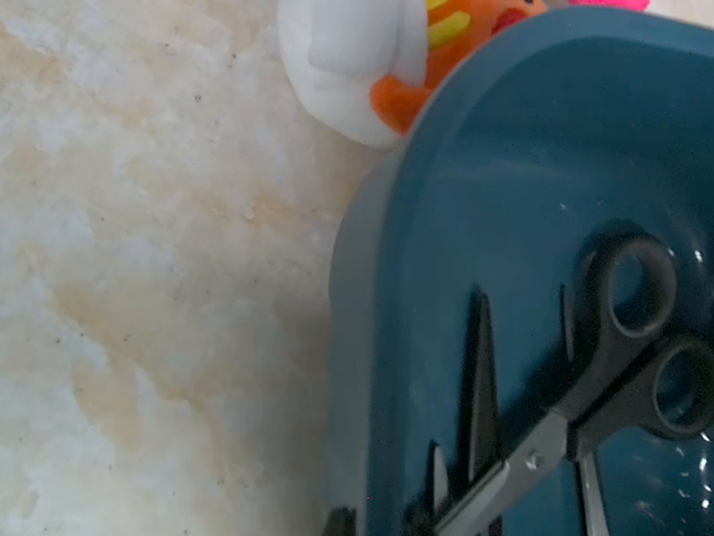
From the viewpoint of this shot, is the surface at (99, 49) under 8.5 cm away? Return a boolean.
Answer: false
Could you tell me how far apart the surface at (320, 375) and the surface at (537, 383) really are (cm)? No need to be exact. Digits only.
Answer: 7
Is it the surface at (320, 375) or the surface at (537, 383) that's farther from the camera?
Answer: surface at (320, 375)
